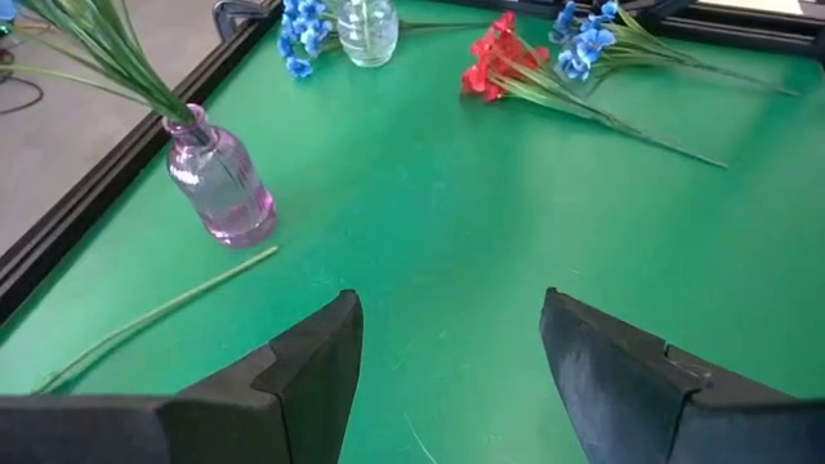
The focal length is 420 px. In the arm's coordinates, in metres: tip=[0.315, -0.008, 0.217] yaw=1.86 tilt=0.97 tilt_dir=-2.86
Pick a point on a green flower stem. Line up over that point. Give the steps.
Green flower stem: pixel (164, 309)
Going straight down, the gripper lands at: (426, 449)
Error right in the image ≈ -0.220 m
Error up in the image ≈ 0.105 m
Image right, in the arm's axes = (cos(yaw), sin(yaw)) = (cos(1.86), sin(1.86)) = (-0.285, 0.958)
Image up, in the arm's axes = (-sin(yaw), cos(yaw)) = (-0.958, -0.285)
Move = error right * image right + error up * image up = -0.220 * (-0.285, 0.958) + 0.105 * (-0.958, -0.285) = (-0.038, -0.241) m
Goal = tip + move = (0.315, -0.008) + (-0.038, -0.241) = (0.277, -0.249) m
Length of the move = sqrt((-0.038)^2 + (-0.241)^2) = 0.244 m
Lined up before the move (within 0.02 m)? 0.244 >= 0.02, so no
